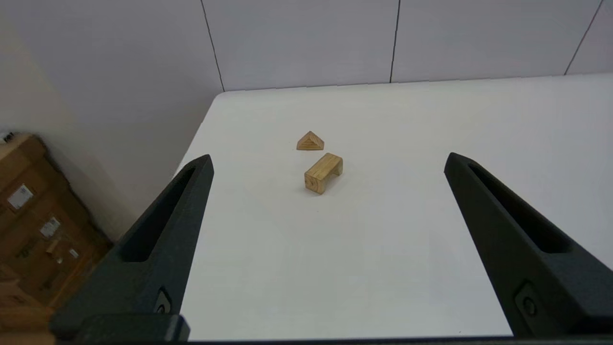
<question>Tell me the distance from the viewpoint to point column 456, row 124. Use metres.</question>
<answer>0.582</answer>
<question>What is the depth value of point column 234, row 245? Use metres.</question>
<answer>0.394</answer>
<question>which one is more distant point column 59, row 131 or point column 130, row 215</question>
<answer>point column 130, row 215</answer>
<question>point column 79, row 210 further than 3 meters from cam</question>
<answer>No</answer>
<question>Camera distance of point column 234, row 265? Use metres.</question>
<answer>0.372</answer>
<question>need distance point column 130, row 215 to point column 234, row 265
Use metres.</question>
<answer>0.903</answer>
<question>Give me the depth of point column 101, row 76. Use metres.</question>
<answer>0.729</answer>
